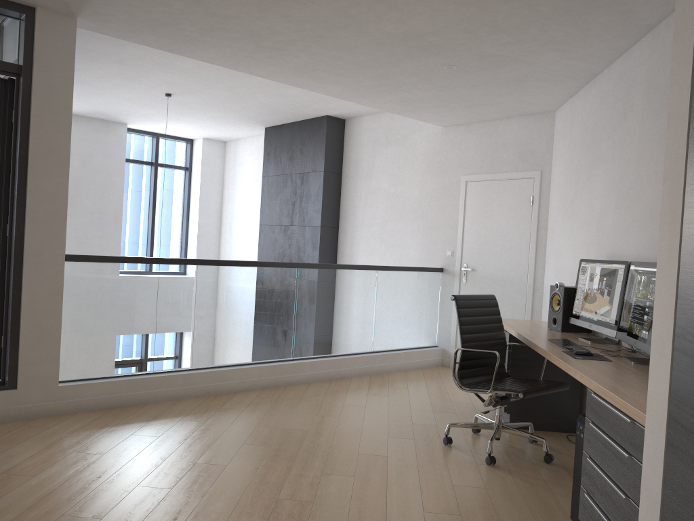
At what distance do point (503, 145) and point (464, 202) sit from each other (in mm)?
741

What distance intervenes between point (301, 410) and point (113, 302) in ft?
5.30

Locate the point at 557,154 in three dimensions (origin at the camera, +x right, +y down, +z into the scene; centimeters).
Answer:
(198, -100, 565)

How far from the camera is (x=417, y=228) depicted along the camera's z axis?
280 inches

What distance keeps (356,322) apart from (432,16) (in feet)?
10.4

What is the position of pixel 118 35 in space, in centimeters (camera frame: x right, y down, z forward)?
(-166, -163, 437)

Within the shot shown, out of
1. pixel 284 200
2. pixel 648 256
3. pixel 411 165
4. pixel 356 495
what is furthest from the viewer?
pixel 284 200

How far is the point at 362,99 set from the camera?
5.81 m

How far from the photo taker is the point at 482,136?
21.2 feet

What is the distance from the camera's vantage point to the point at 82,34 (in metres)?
5.32

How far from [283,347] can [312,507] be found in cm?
260

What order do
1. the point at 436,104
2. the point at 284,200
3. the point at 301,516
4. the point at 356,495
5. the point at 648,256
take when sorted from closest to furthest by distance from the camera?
the point at 301,516, the point at 356,495, the point at 648,256, the point at 436,104, the point at 284,200

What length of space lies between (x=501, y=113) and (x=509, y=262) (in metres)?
1.51

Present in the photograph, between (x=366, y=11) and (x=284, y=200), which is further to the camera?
(x=284, y=200)

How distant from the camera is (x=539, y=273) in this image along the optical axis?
5.89 meters

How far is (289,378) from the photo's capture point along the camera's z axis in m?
5.37

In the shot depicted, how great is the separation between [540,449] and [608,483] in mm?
1695

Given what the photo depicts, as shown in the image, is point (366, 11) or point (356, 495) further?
point (366, 11)

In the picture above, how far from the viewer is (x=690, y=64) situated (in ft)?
6.24

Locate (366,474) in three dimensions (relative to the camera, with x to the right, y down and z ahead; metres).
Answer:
(0.11, 1.20, 3.37)

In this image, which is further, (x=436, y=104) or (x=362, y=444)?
(x=436, y=104)

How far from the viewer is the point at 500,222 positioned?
6.24 meters

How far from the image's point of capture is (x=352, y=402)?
492 cm
